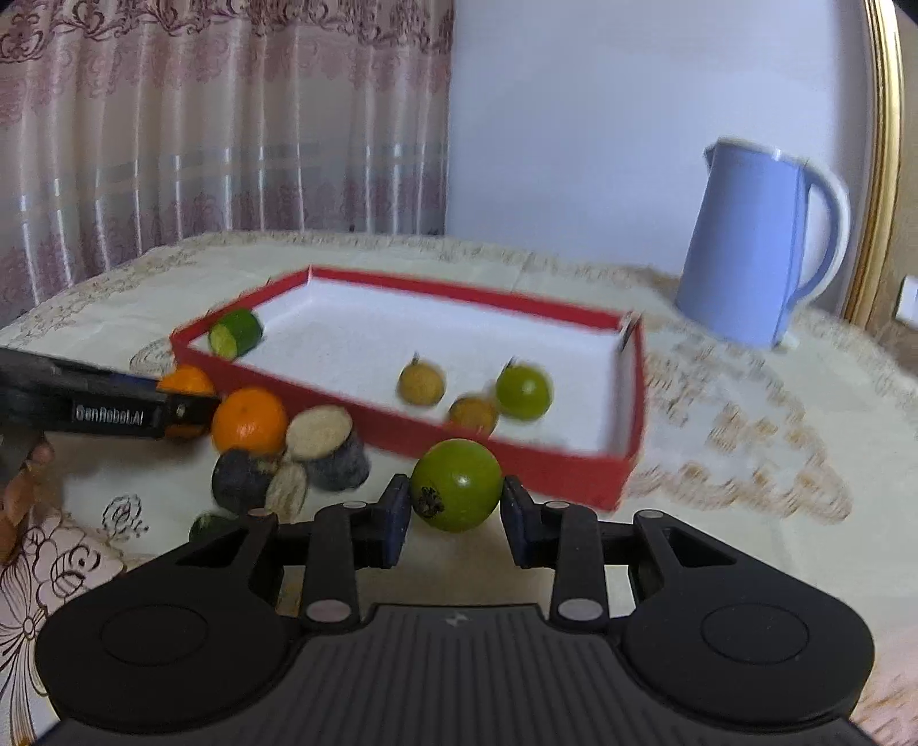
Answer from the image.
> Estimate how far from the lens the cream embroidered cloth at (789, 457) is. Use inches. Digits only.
9.3
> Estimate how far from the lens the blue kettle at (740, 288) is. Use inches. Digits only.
15.6
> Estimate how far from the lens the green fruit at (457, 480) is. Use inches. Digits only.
4.9
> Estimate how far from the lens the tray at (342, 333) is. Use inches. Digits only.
13.9
